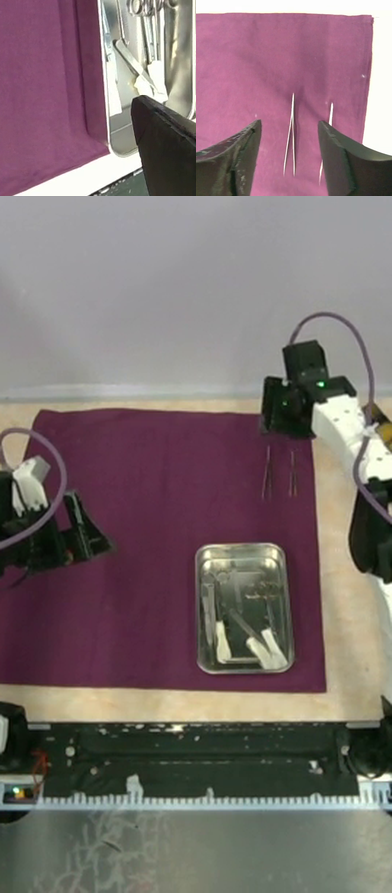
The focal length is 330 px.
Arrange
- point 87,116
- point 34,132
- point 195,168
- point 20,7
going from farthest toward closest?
point 87,116 > point 34,132 > point 20,7 > point 195,168

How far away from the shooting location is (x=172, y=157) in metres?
0.11

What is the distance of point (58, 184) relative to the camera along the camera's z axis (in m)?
0.40

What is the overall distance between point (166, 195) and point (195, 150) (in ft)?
0.10

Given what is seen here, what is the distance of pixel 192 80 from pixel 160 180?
0.36 meters

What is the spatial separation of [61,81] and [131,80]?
0.11 metres

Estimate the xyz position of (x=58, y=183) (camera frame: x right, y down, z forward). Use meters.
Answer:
(-0.048, 0.101, 0.404)

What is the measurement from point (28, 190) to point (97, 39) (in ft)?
0.60

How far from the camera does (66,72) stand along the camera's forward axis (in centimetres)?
36.9

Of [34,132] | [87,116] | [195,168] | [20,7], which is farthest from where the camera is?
[87,116]

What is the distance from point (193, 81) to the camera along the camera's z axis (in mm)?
465

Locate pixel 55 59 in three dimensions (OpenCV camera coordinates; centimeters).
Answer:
(-4.6, -4.1, 35.5)

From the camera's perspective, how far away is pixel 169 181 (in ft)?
0.39

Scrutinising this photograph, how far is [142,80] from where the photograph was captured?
45.0 centimetres

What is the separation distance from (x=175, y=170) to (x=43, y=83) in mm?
255

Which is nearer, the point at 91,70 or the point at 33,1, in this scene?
the point at 33,1

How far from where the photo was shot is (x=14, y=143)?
0.34m

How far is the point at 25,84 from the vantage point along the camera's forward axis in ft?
1.10

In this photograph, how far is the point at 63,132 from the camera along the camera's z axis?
15.23 inches

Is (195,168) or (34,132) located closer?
(195,168)

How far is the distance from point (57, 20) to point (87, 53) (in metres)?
0.05

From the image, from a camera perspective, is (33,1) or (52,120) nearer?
(33,1)

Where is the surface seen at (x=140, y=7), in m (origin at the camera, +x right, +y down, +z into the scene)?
(0.052, -0.113, 0.422)
